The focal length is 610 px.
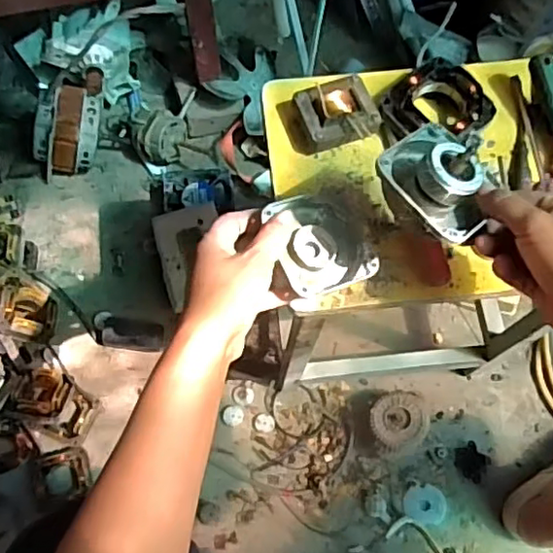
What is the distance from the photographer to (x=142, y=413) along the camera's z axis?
0.38 meters

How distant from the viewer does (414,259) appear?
0.54 m

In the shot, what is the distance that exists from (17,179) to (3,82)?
0.17 metres

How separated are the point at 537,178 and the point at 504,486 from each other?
0.52 metres

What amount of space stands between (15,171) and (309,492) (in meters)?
0.73

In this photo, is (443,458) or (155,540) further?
(443,458)

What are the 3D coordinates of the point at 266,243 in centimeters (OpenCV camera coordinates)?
(-0.8, -2.3, 45.4)

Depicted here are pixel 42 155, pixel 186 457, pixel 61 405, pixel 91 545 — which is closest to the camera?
pixel 91 545

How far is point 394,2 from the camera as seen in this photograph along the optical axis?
3.576 ft

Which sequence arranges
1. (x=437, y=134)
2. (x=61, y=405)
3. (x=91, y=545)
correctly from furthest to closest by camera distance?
1. (x=61, y=405)
2. (x=437, y=134)
3. (x=91, y=545)

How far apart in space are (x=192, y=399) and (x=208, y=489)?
1.742 feet

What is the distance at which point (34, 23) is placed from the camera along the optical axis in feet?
3.42

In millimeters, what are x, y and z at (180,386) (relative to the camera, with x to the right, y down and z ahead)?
(-63, 71, 389)

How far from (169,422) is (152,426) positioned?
1.1 centimetres

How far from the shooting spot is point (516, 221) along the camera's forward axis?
16.29 inches

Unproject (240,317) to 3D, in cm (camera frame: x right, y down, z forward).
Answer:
(-2.5, 2.9, 41.8)

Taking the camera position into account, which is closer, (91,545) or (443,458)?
(91,545)

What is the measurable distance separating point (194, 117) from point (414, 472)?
0.67 metres

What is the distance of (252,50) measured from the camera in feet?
3.72

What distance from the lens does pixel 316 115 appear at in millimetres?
557

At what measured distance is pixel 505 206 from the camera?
0.42 m

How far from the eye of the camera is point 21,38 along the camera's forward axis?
1.04 meters
